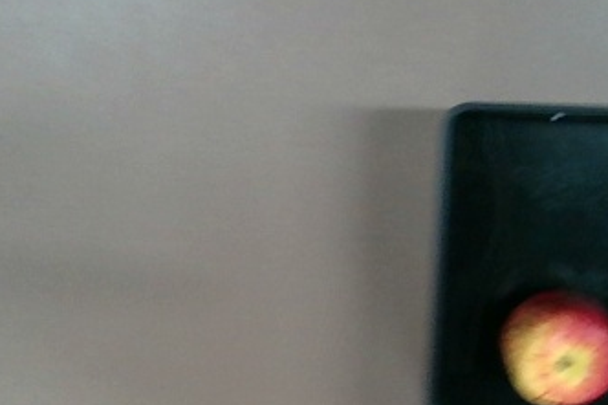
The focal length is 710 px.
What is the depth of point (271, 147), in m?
0.483
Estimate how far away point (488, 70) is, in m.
0.455
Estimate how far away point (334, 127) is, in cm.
47.5
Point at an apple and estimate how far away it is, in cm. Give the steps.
Location: (563, 349)
Endpoints: (534, 295), (588, 401)
Size in the image = sqrt((588 - 534)^2 + (401 - 295)^2) = 119 px
True size: about 7.6 cm
Depth = focal length * true size / size in the image = 710 * 7.6 / 119 = 45.3 cm
